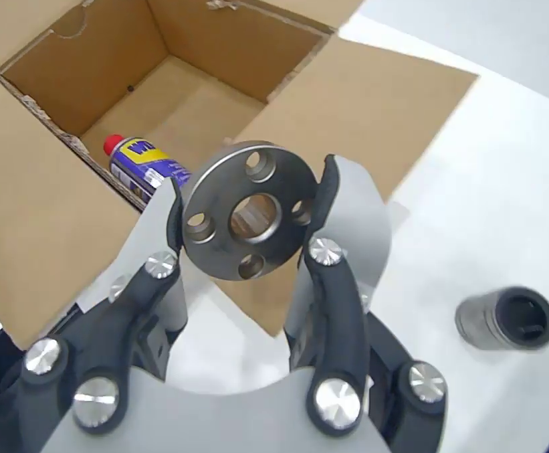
Q1. Can you tell how much farther the camera is from the can at (144, 164) than from the box at (13, 203), in cm? A rough figure will do. Answer in JSON.
A1. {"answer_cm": 12}

Q2. Work out how far the short metal cylinder at (505, 316) is from the camera's viewpoint. [cm] A rough figure will do. Answer in JSON.
A2. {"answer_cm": 29}

Q3. In the actual world, the can at (144, 164) is how far from the table at (515, 174), in cm? A rough figure will do. Answer in JSON.
A3. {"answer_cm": 44}

